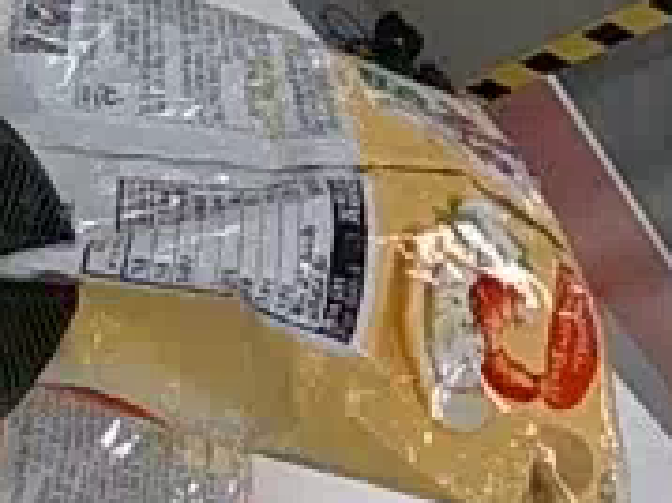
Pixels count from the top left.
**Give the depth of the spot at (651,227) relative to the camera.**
3.873 meters

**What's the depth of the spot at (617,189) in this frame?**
3.559 meters

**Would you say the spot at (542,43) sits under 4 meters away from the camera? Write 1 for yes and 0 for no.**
1

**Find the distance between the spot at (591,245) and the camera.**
3.695 meters

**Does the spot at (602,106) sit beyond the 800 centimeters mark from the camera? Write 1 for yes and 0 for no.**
0

